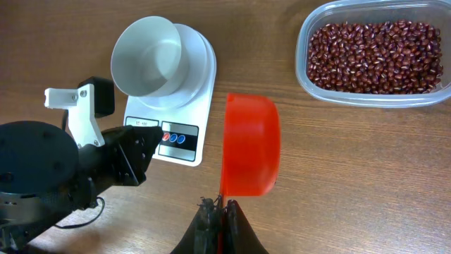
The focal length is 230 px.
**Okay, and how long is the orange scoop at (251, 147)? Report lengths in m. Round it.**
0.05 meters

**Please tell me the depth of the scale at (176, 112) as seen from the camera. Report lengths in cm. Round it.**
37 centimeters

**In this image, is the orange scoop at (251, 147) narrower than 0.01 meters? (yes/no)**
no

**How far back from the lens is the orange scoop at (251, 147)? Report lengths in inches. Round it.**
4 inches

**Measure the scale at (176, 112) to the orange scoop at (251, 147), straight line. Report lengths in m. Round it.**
0.29 meters

